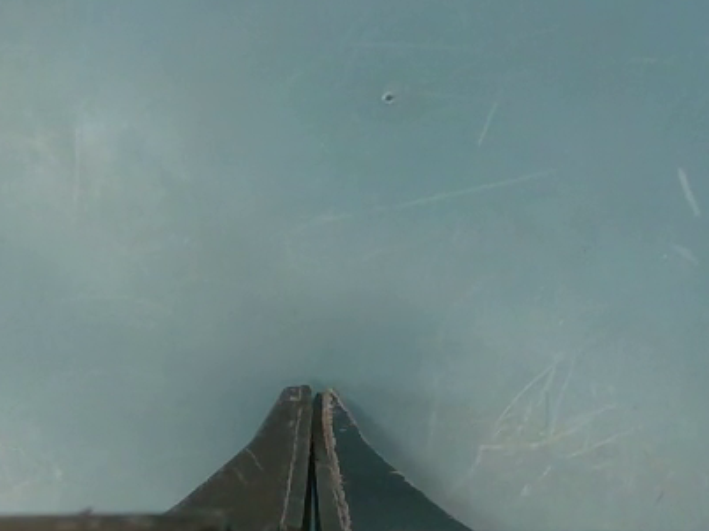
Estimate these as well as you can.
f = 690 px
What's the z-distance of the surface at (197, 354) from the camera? 15.1 centimetres.
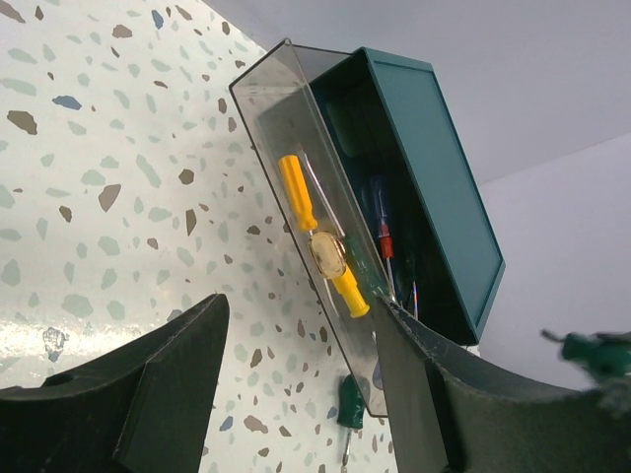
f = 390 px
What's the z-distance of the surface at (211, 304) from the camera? 12.8 centimetres.
